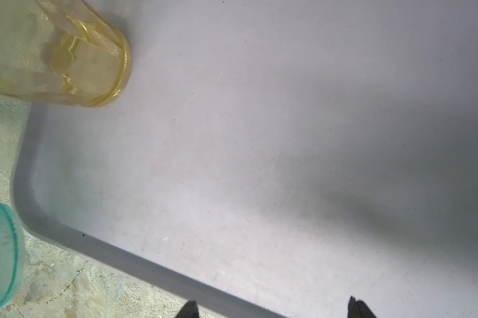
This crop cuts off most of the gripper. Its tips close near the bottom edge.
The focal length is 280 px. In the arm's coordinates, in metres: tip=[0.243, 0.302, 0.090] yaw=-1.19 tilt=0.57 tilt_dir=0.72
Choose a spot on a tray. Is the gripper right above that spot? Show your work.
Tray: at (378, 127)
Going straight down, the gripper lands at: (295, 252)
Offset right in the image ≈ 0.051 m
Offset up in the image ≈ 0.071 m
Image right, in the arm's axes = (cos(yaw), sin(yaw)) = (cos(-1.19), sin(-1.19)) = (0.372, -0.928)
Image up, in the arm's axes = (-sin(yaw), cos(yaw)) = (0.928, 0.372)
Move = offset right * image right + offset up * image up = 0.051 * (0.372, -0.928) + 0.071 * (0.928, 0.372) = (0.085, -0.021) m
Goal = tip + move = (0.243, 0.302) + (0.085, -0.021) = (0.328, 0.281) m
Length of the move = sqrt(0.085^2 + (-0.021)^2) = 0.088 m
Lined up (within 0.02 m)? 0.088 >= 0.02, so no
